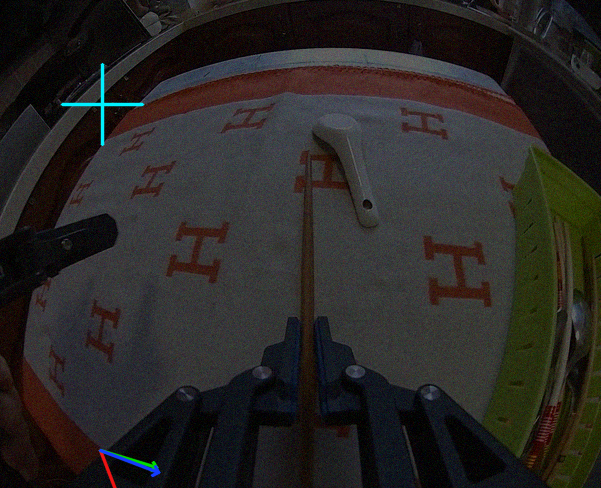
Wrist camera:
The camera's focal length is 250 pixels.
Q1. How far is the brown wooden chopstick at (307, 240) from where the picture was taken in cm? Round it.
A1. The brown wooden chopstick at (307, 240) sits about 15 cm away.

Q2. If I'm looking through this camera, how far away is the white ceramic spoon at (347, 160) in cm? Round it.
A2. That's 16 cm.

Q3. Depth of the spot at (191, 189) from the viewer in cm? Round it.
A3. Approximately 19 cm.

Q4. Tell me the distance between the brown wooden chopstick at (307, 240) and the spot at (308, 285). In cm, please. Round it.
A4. Approximately 3 cm.

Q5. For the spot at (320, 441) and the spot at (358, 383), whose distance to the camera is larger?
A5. The spot at (320, 441).

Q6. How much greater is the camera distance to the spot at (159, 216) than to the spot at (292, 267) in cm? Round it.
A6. The spot at (159, 216) is 4 cm farther back.

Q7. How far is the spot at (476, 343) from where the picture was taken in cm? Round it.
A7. Looks like 11 cm.

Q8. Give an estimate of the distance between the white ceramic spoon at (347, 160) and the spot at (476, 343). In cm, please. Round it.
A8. That's roughly 14 cm.

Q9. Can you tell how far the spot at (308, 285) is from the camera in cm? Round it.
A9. It's about 13 cm away.

